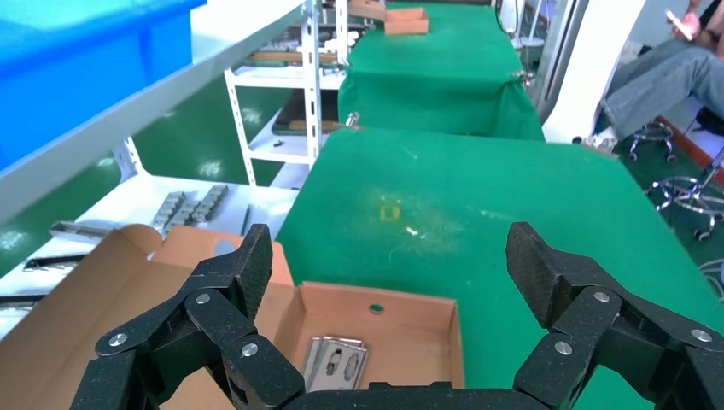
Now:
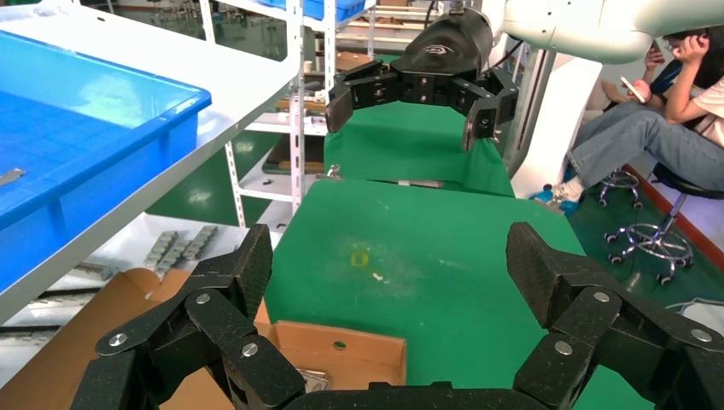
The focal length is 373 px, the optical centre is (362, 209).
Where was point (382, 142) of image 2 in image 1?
[401, 91]
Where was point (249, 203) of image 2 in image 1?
[260, 167]
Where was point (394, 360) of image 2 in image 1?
[442, 325]
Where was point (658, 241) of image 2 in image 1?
[696, 195]
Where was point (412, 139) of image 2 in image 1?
[435, 87]
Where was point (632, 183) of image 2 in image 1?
[665, 134]
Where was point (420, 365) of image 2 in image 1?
[472, 329]
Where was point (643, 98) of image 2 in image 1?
[690, 35]
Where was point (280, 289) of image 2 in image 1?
[303, 248]
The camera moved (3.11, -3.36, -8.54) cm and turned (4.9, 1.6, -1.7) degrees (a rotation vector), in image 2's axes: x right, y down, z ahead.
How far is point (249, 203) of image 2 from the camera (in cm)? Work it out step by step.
Match in image 1: (260, 167)
Lens distortion: small
Corrected for the turn = (260, 167) rotated by (-4.9, -1.6, 1.7) degrees = (250, 196)
Disparity in y = 196 − 203 = -7 px, too small to triangulate
Depth by eye ≈ 195.3 cm
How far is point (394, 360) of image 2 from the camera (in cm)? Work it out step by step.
Match in image 1: (442, 325)
Lens distortion: small
Corrected for the turn = (442, 325) rotated by (-4.9, -1.6, 1.7) degrees = (429, 363)
Disparity in x = 429 − 394 = 35 px
Pixels from centre = 429 − 362 = 67 px
Depth = (focal length × move right − pixels from centre × move ahead) ÷ disparity = (373 × 3.11 − 67 × (-8.54)) ÷ 35 = (1160.03 − (-572.18)) ÷ 35 = 1732.21 ÷ 35 = 49.5 cm
